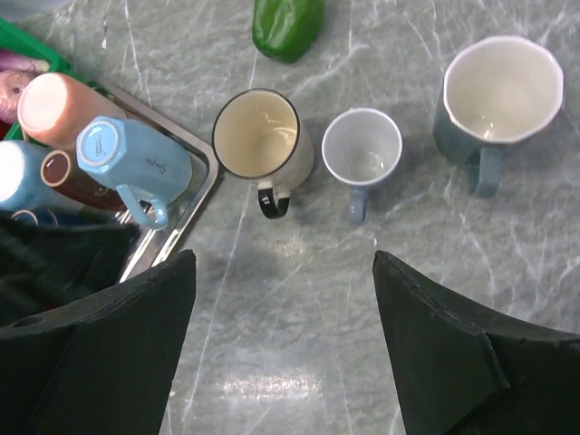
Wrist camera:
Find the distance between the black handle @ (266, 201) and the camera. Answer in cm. 33.3 centimeters
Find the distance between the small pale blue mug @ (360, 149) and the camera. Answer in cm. 37.5 centimeters
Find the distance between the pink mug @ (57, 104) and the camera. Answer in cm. 39.7 centimeters
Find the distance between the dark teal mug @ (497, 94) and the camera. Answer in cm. 29.2 centimeters
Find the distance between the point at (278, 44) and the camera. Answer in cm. 39.7 centimeters
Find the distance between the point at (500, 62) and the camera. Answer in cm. 27.3 centimeters
